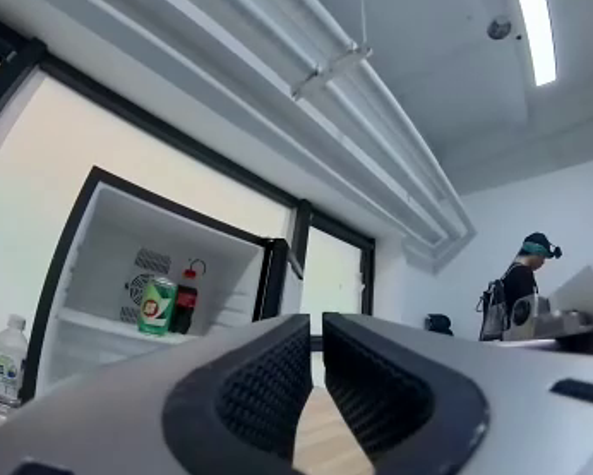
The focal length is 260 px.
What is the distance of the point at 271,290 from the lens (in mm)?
578

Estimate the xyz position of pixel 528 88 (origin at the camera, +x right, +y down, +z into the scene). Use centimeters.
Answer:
(244.7, -142.5, 180.6)

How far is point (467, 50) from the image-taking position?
64.35 inches

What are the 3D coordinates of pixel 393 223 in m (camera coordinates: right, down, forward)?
(0.794, -0.095, 2.049)

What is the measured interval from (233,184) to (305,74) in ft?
2.383

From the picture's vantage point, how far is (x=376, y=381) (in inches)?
3.15

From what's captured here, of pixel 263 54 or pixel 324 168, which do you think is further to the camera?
pixel 324 168

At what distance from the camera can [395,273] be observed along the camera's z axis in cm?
207.9

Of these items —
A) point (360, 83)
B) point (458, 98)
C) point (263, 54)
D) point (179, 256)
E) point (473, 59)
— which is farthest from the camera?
point (458, 98)

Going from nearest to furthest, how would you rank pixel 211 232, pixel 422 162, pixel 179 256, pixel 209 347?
pixel 209 347 → pixel 211 232 → pixel 179 256 → pixel 422 162

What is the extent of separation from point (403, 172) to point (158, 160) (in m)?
1.459

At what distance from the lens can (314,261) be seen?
1740mm

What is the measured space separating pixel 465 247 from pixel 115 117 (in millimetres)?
3180

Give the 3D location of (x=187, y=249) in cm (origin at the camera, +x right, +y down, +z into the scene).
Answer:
(-29.4, 3.9, 68.6)

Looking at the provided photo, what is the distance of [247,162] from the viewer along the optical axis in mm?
1329

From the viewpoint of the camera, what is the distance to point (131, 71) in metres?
0.778

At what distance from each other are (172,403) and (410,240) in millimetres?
2523

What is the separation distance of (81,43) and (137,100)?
0.343 meters

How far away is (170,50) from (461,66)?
244.9 cm

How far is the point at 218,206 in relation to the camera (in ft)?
4.385

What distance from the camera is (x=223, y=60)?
96.1 centimetres

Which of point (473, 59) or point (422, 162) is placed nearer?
point (422, 162)

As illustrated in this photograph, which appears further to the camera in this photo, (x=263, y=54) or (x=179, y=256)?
(x=263, y=54)
